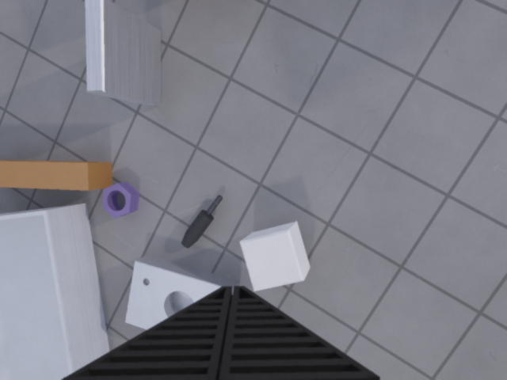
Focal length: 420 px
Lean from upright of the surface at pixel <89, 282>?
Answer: 0°
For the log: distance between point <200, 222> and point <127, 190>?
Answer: 5.1 centimeters
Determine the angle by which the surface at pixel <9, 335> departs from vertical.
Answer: 90°
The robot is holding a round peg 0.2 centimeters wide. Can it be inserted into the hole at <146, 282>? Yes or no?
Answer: Yes
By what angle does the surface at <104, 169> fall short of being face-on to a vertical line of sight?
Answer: 90°
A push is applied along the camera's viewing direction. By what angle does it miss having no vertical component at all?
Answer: 74°
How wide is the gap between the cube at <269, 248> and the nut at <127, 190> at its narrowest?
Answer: 7.6 centimeters
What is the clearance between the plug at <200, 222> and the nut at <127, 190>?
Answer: 3.6 centimeters
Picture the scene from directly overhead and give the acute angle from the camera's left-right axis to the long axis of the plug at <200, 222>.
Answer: 53°
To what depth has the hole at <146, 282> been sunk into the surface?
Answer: 0.3 centimeters
